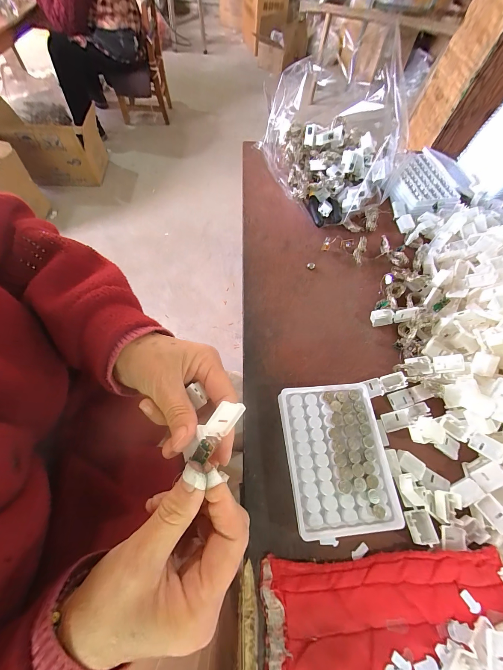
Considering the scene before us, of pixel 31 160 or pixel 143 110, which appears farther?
pixel 143 110

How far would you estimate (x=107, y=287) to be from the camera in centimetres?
23.2

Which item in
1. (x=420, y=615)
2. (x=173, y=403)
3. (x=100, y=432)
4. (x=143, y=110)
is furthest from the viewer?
(x=143, y=110)

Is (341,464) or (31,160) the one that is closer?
(341,464)

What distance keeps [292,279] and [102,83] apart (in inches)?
89.69

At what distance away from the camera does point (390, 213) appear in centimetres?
42.8

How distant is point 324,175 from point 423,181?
0.186m

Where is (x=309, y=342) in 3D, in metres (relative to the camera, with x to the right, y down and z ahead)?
(0.075, 0.010, 0.330)

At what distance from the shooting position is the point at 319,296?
373 mm

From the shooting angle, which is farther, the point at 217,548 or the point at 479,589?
the point at 479,589

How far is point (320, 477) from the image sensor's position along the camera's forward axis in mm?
241

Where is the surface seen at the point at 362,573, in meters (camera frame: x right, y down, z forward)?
(0.097, 0.208, 0.223)

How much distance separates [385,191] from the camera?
0.400 metres

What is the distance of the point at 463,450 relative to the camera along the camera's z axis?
0.896 feet

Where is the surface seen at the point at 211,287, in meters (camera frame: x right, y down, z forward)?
(-0.198, -0.234, 1.255)

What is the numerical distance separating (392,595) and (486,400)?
0.201 meters

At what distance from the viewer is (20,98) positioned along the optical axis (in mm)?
1435

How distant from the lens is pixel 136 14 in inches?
51.55

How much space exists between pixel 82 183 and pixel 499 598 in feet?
6.571

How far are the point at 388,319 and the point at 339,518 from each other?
0.772 feet

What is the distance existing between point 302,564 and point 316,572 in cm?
1.3

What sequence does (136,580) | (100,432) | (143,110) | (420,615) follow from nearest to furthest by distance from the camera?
1. (136,580)
2. (420,615)
3. (100,432)
4. (143,110)

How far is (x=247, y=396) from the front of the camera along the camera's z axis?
11.19 inches
